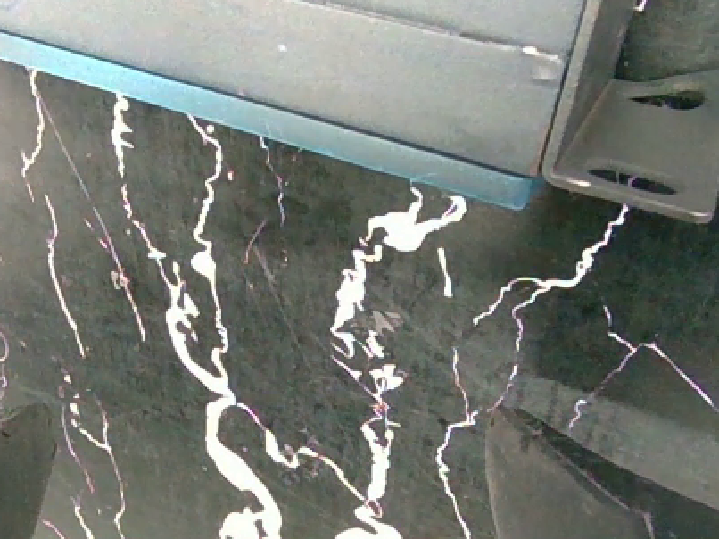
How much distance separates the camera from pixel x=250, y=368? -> 20.4 centimeters
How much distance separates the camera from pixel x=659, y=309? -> 14.8 centimeters
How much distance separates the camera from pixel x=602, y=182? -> 10.0 centimeters
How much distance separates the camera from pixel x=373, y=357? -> 18.3 centimeters
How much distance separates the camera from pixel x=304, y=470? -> 21.4 centimeters
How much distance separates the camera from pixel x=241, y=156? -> 17.3 centimeters
